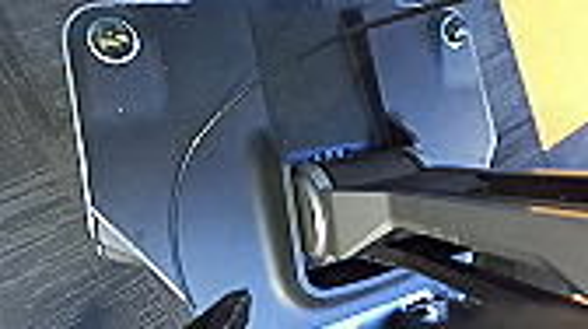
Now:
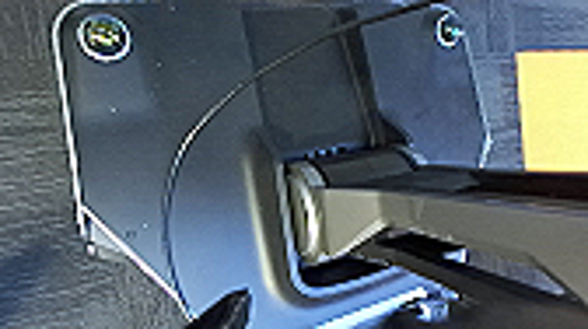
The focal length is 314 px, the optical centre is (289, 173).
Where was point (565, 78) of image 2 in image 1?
out of view
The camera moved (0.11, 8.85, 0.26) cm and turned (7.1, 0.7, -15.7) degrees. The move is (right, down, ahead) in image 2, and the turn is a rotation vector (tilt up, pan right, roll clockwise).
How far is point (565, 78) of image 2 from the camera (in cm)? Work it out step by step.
In image 1: out of view, so can't triangulate
Depth by eye ≈ 106.0 cm
